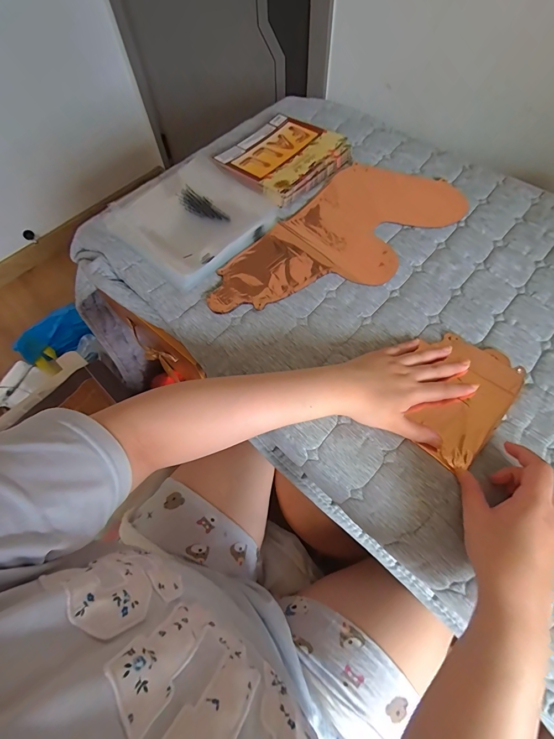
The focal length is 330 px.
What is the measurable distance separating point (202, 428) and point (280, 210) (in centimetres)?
39.9

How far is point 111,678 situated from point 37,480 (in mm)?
143

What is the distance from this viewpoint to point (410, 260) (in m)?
0.50

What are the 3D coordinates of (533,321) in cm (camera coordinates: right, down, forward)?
(34.6, -6.5, 44.4)

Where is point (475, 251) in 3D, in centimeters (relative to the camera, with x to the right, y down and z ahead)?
(30.5, -18.1, 50.6)

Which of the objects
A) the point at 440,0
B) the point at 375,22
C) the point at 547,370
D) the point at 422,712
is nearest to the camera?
the point at 422,712

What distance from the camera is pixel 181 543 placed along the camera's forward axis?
505 millimetres

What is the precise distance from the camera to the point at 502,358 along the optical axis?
0.42 meters

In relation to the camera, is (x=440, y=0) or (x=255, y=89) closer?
(x=440, y=0)

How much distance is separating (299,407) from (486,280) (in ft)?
1.15

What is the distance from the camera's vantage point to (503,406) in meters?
0.38

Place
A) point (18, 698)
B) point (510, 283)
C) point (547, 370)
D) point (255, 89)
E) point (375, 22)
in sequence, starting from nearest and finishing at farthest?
point (18, 698), point (547, 370), point (510, 283), point (375, 22), point (255, 89)

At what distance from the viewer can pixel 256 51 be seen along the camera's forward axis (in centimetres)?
137.8

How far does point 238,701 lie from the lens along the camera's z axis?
0.780ft

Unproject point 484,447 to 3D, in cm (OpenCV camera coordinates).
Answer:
(23.1, 8.7, 36.7)

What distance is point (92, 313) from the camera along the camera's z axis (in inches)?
25.59

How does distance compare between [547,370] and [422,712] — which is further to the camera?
[547,370]

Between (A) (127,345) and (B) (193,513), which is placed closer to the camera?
(B) (193,513)

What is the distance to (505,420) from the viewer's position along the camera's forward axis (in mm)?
385

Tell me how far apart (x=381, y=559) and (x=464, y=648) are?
0.23 m

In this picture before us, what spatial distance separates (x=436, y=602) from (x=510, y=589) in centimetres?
27.5

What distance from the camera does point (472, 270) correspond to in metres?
0.49

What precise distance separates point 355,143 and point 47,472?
2.395 ft
